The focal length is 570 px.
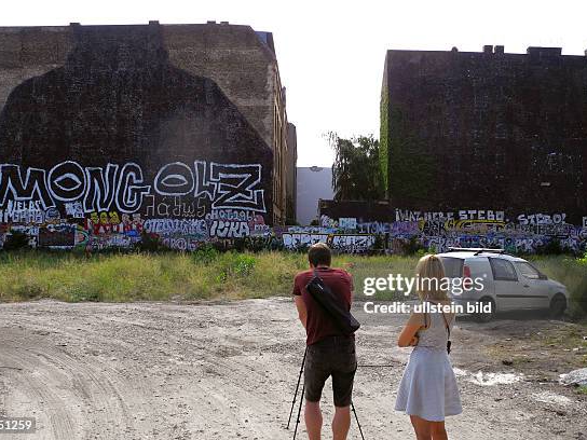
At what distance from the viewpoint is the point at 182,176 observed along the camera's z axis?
30010mm

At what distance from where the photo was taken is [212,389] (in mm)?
6375

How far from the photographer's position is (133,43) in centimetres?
3086

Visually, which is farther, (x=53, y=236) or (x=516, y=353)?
(x=53, y=236)

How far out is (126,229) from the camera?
29.5m

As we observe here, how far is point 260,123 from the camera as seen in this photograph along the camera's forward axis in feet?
99.2

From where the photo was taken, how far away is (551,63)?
32337 millimetres

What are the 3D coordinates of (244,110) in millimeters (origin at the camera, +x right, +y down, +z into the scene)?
(-2592, -5781, 30303)

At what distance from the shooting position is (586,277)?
12.0 metres

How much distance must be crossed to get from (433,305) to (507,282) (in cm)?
786

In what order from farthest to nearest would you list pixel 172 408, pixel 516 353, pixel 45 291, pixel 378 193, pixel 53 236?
pixel 378 193, pixel 53 236, pixel 45 291, pixel 516 353, pixel 172 408

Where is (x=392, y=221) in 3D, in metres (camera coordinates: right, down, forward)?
(5.18, 0.09, 30.13)

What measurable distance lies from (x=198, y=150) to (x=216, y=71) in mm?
4308

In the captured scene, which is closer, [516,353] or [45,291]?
[516,353]

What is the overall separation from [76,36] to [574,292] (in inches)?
1110

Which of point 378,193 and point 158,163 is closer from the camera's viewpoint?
point 158,163

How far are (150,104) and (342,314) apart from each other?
2827cm

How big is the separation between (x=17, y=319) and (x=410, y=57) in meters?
26.8

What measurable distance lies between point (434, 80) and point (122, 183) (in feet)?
58.9

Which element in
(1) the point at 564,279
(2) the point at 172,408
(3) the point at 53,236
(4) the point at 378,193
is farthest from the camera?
(4) the point at 378,193

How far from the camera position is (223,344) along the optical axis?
29.3 feet

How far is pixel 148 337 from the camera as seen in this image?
30.7 feet

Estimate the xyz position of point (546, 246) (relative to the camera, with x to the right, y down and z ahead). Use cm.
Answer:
(1337, 140, 3039)
